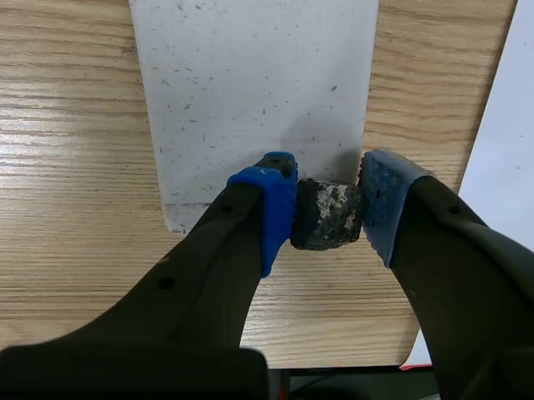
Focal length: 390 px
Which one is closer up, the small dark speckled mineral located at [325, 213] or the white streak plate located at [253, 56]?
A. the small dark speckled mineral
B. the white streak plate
B.
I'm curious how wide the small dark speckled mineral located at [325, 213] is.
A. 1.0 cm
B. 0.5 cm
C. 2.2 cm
C.
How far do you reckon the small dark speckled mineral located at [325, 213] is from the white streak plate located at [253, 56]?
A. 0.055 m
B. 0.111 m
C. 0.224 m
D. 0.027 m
A.
